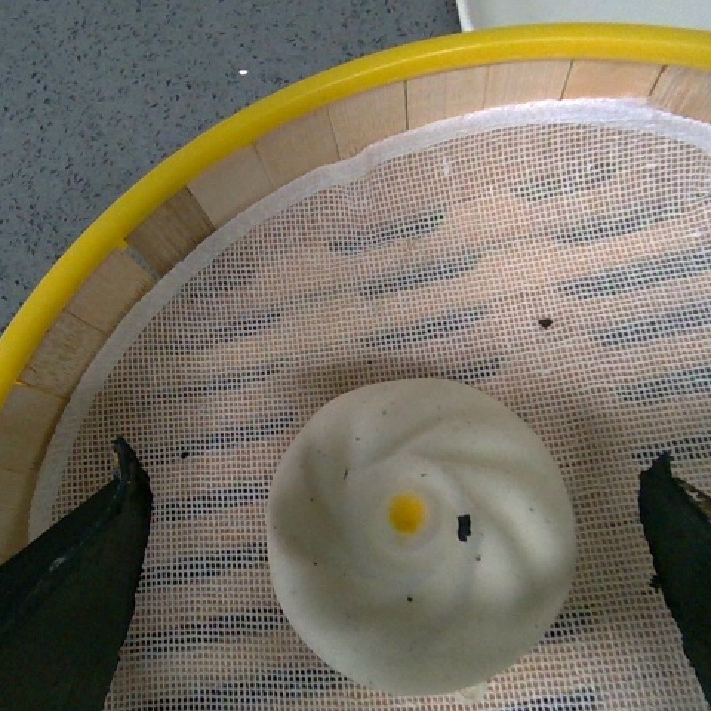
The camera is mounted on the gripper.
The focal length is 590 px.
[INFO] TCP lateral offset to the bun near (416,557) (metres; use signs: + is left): -0.004
